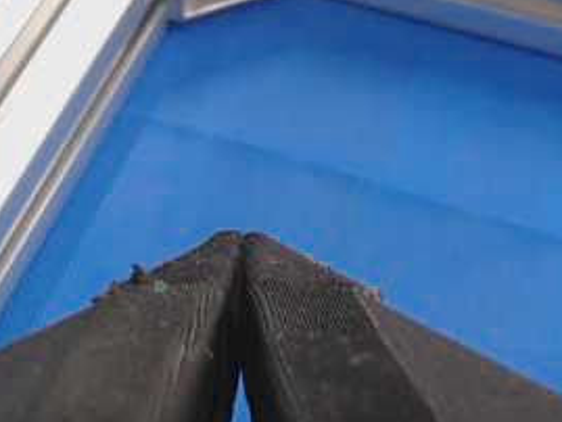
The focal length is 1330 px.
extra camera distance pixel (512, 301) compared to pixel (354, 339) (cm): 19
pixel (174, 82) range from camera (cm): 33
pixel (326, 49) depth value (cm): 34
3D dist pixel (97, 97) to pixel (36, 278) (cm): 5
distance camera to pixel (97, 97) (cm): 32
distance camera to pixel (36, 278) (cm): 29
